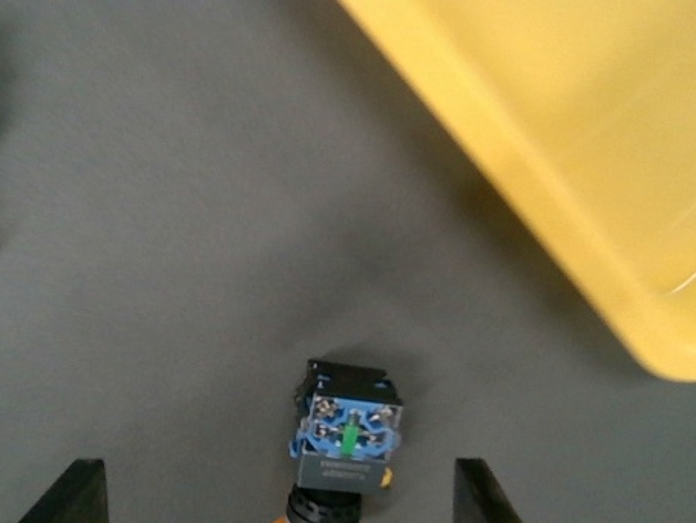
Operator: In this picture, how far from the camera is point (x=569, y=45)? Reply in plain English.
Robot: The range from the camera to point (x=569, y=45) is 21 cm.
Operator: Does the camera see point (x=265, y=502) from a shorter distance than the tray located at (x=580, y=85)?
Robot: nope
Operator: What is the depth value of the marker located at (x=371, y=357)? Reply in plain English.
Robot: I don't see the marker anywhere in the frame.
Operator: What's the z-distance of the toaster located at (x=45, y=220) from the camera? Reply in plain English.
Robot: I can't spot any toaster.
